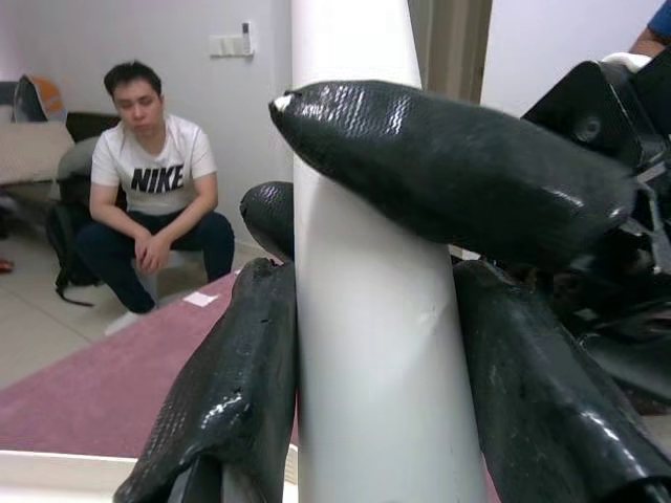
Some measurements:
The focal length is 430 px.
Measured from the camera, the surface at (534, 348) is 2.4 inches away.
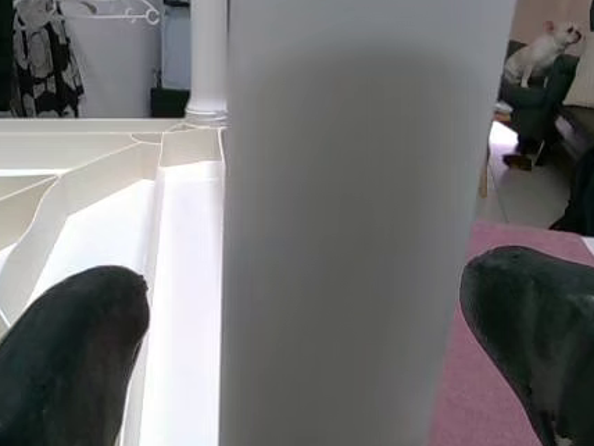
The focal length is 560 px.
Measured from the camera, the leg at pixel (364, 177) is 2.7 inches away.
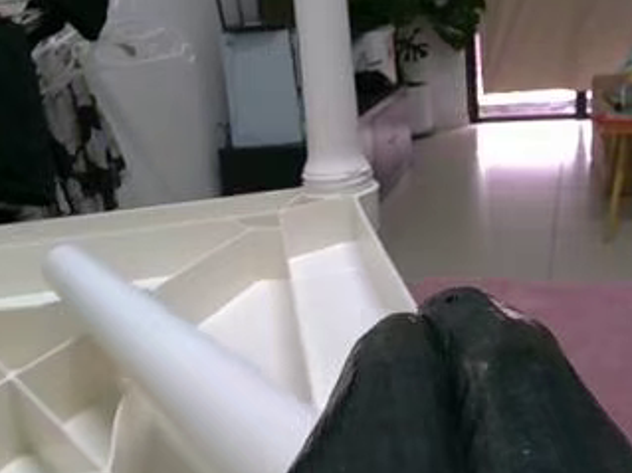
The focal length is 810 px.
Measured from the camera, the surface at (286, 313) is 17.0 inches away.
